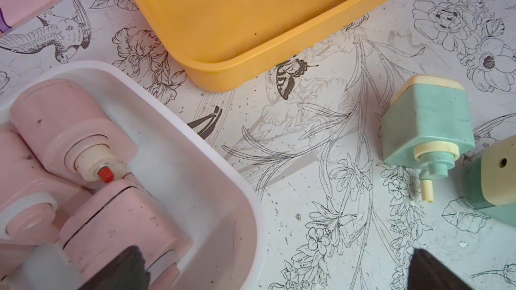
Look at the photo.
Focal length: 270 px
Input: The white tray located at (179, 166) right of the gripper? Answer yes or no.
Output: No
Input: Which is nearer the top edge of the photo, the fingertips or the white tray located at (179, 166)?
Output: The white tray located at (179, 166)
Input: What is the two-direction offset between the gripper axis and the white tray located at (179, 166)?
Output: Left by 9.9 centimeters and down by 8.5 centimeters
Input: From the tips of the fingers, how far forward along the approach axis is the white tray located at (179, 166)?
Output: Roughly 15.9 centimeters
